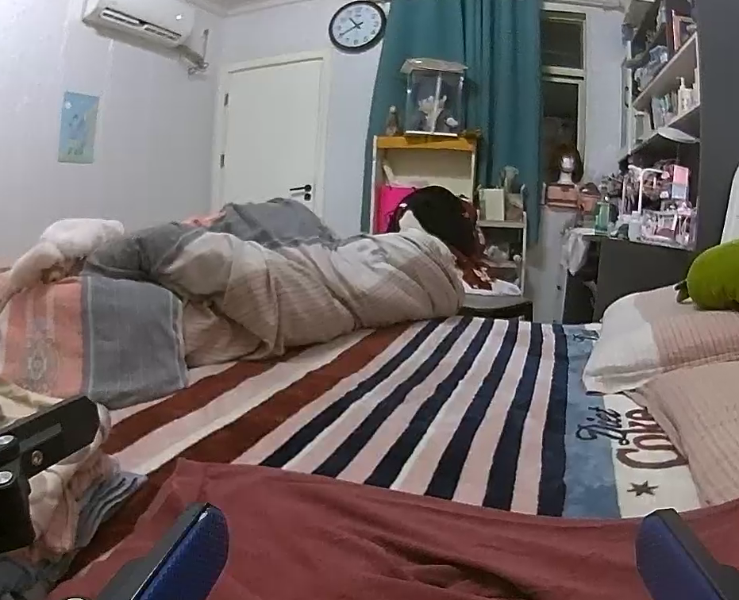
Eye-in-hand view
From the lens, point (45,317) is about 0.72 metres away.
Ranking point (217,178) and point (446,24) by depth, the farther comes out as point (217,178).
Point (259,352) is at a depth of 0.99 metres.
A straight line from point (475,0) to point (110,70) would be 2.35 metres long.
The z-distance from the camera to point (475,0) is 2.79 metres.
